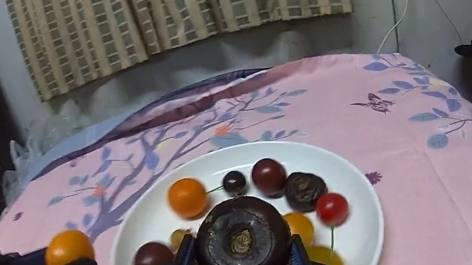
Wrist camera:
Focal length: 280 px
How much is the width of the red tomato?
30 mm
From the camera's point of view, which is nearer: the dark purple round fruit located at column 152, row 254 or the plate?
the dark purple round fruit
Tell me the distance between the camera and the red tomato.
235 mm
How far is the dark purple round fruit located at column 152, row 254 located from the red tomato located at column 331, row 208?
161 mm
